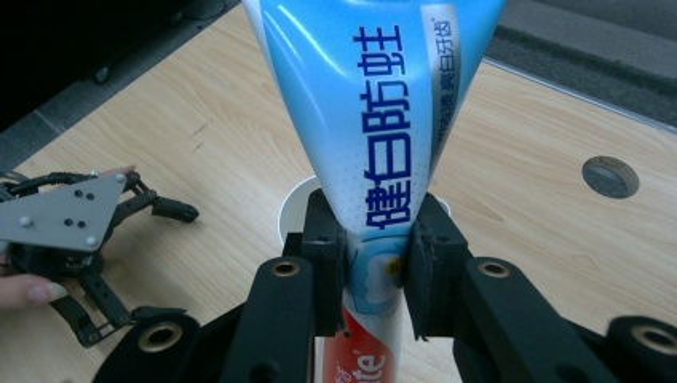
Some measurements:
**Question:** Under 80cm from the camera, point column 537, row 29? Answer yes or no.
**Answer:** No.

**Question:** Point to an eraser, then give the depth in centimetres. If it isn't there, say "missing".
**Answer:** missing

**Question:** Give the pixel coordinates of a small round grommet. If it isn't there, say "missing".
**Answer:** column 610, row 176

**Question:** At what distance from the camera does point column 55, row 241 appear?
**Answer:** 21.8cm from the camera.

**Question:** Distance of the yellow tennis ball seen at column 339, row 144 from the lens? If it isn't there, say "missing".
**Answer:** missing

